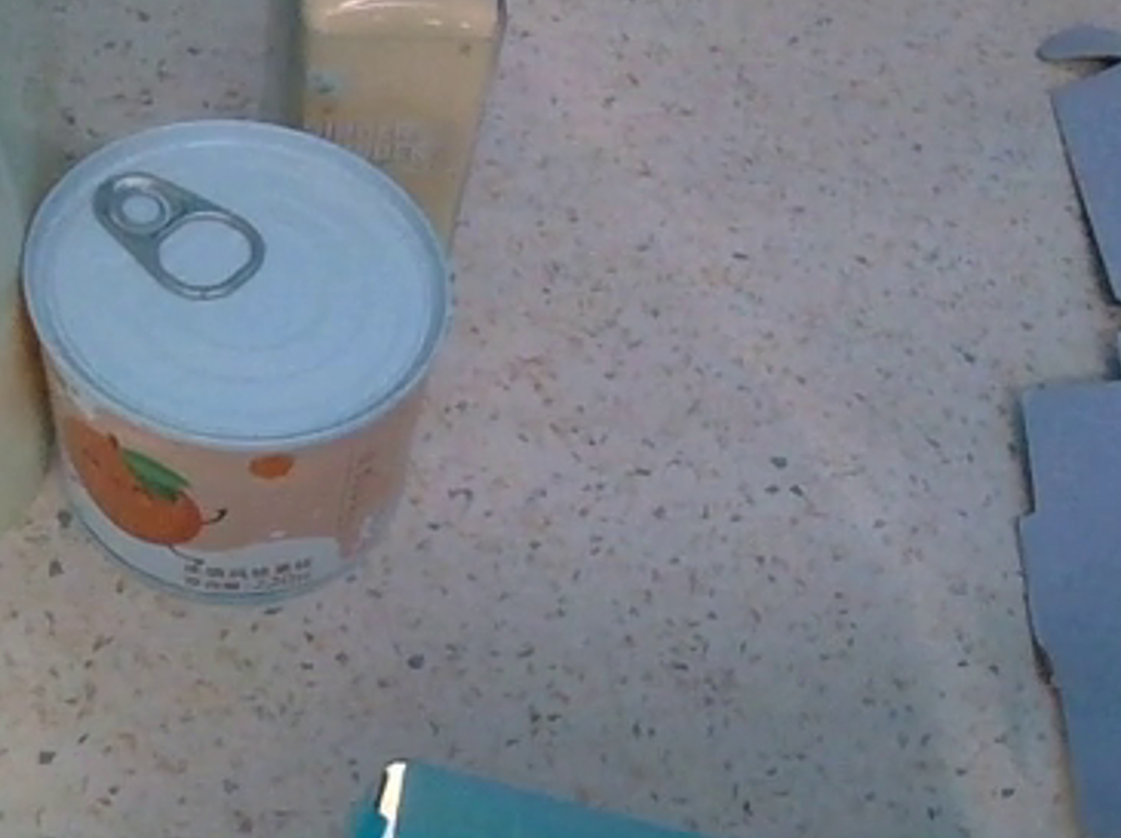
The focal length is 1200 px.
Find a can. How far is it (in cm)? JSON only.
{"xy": [234, 283], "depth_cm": 21.6}
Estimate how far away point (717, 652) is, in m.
0.273
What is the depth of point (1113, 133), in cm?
40.6
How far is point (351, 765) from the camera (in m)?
0.240
